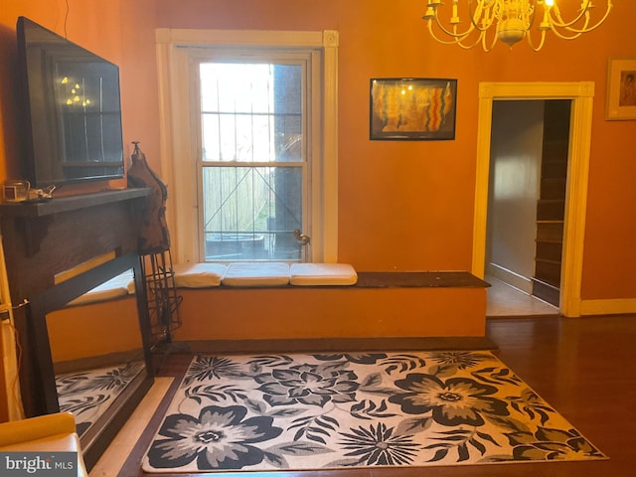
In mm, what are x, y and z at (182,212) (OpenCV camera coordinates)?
(-1102, -214, 4055)

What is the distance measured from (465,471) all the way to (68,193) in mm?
2295

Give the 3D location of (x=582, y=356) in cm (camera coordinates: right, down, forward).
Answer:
(186, 83, 350)

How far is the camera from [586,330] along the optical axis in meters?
4.03

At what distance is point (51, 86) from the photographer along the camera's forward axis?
2139mm

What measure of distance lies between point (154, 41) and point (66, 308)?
95.1 inches

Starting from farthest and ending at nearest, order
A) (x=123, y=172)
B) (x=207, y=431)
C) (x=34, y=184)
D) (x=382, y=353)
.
(x=382, y=353) → (x=123, y=172) → (x=207, y=431) → (x=34, y=184)

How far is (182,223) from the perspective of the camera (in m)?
4.06

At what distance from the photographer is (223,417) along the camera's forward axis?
2.65 metres

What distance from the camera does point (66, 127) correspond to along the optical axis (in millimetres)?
2248

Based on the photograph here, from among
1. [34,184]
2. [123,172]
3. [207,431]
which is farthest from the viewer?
[123,172]

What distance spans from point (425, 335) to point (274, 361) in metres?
1.17

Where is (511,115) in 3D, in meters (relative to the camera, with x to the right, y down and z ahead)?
(2.21, -1.40, 5.70)

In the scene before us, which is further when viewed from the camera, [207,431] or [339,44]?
[339,44]

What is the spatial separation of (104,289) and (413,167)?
2540mm

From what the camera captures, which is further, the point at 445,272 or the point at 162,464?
the point at 445,272

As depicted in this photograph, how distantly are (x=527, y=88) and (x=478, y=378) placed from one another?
239cm

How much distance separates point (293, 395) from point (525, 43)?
326 cm

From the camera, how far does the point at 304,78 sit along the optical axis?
404 cm

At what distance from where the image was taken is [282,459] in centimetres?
229

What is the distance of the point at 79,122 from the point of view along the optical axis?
2381 mm

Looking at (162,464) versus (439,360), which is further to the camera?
(439,360)

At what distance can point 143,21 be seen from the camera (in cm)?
370
